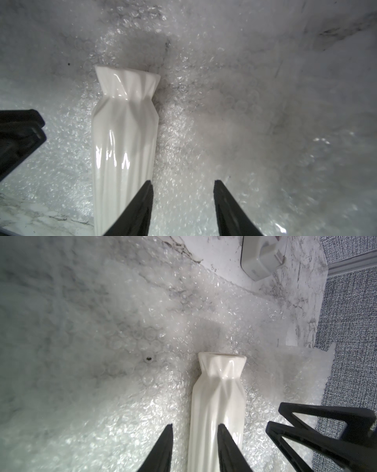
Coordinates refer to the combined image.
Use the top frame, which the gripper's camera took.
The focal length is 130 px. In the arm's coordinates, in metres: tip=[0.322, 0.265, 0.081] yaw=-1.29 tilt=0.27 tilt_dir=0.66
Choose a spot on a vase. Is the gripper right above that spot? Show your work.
Vase: at (124, 132)
Spot straight below the gripper: (191, 147)
Gap right in the picture ~ -0.055 m
Gap up in the picture ~ 0.032 m
Picture right, in the arm's axes = (cos(yaw), sin(yaw)) = (cos(-1.29), sin(-1.29)) = (0.277, -0.961)
Picture up, in the arm's axes = (-sin(yaw), cos(yaw)) = (0.961, 0.277)
Move = gap right * picture right + gap up * picture up = -0.055 * (0.277, -0.961) + 0.032 * (0.961, 0.277) = (0.016, 0.062) m
New position = tip + move = (0.322, 0.265) + (0.016, 0.062) = (0.338, 0.327) m
Distance to move = sqrt(0.016**2 + 0.062**2) = 0.064 m
Lined up (within 0.02 m)? 0.064 >= 0.02, so no
